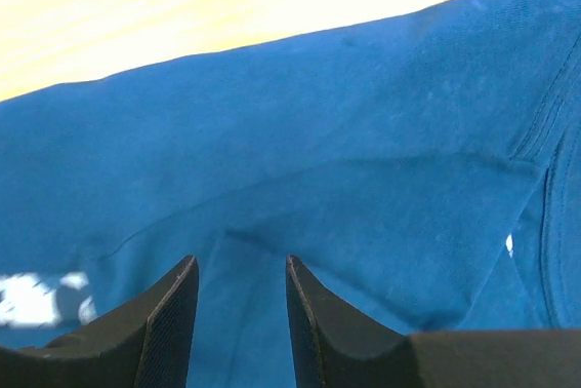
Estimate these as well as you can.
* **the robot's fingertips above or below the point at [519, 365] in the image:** Above.
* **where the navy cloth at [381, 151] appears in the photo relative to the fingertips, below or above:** Above.
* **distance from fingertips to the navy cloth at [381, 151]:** 8 centimeters.
